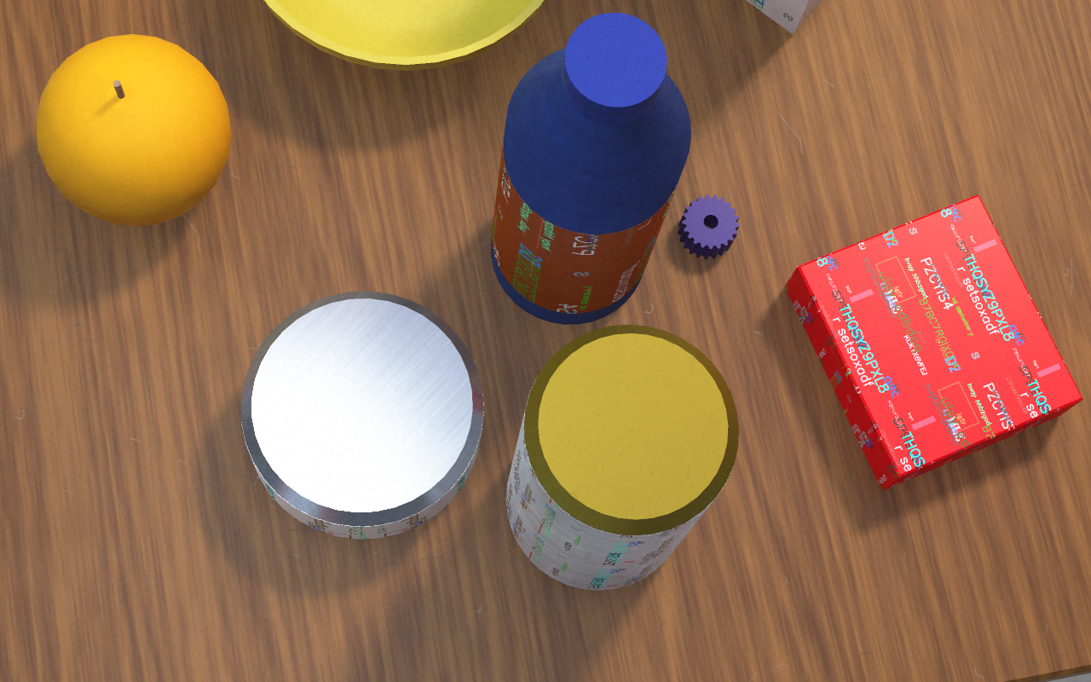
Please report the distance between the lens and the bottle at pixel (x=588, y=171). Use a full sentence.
The bottle at pixel (x=588, y=171) is at a depth of 569 millimetres.
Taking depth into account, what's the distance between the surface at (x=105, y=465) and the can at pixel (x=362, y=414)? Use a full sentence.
The surface at (x=105, y=465) and the can at pixel (x=362, y=414) sit about 100 millimetres from each other.
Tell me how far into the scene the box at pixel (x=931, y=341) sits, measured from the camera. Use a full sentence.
In camera coordinates, the box at pixel (x=931, y=341) has a depth of 677 millimetres.
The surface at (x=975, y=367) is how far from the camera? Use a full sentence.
The surface at (x=975, y=367) has a depth from the camera of 676 millimetres.
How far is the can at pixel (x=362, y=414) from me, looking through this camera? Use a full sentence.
The can at pixel (x=362, y=414) is at a depth of 646 millimetres.
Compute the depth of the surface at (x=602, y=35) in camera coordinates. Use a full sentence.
From the lens, the surface at (x=602, y=35) is about 542 millimetres away.
